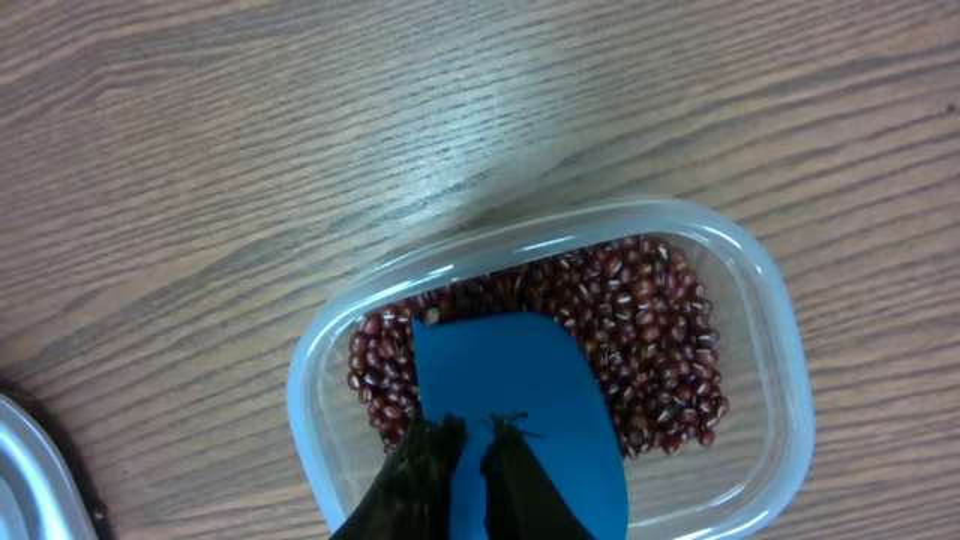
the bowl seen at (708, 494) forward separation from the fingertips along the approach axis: 0.09 metres.
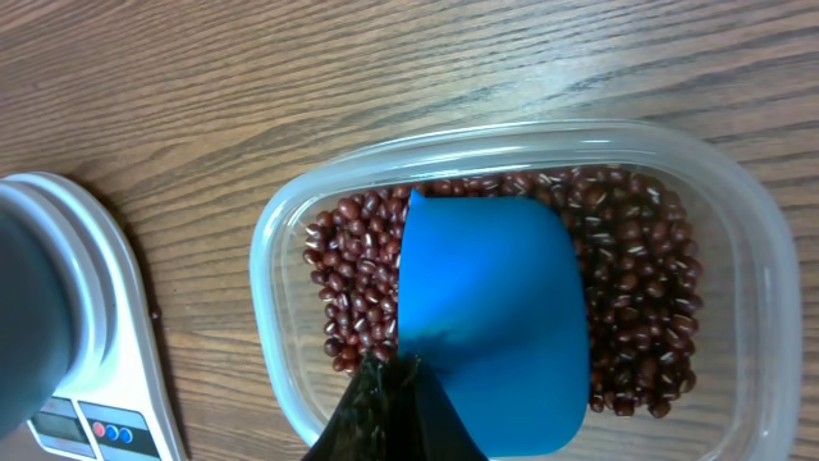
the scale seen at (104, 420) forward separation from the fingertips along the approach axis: 0.14 metres.
